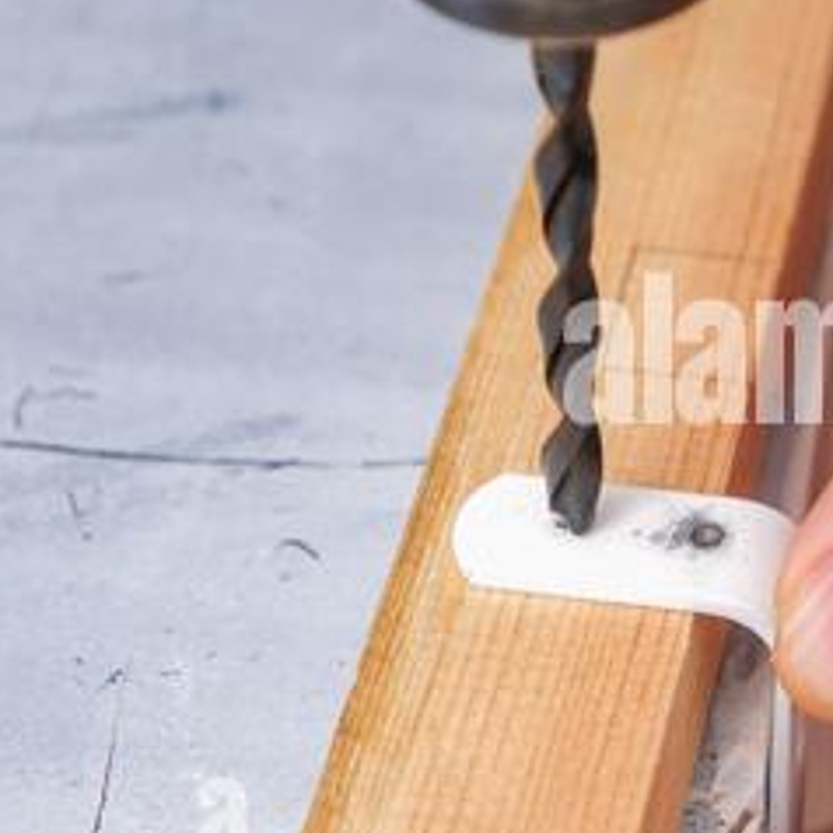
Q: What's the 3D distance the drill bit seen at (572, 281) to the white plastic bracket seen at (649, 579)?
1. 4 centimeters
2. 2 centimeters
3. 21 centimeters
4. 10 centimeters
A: 1
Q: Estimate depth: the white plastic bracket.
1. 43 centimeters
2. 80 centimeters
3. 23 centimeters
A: 1
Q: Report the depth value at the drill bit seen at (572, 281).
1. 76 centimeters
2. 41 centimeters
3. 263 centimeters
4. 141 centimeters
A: 2
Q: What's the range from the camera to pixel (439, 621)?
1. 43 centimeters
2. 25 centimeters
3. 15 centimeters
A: 1
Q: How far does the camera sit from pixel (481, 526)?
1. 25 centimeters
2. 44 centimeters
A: 2
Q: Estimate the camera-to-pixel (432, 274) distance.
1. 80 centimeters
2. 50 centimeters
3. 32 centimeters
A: 2
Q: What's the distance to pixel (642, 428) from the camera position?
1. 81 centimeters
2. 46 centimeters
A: 2
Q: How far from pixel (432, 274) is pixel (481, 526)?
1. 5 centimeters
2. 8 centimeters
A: 2
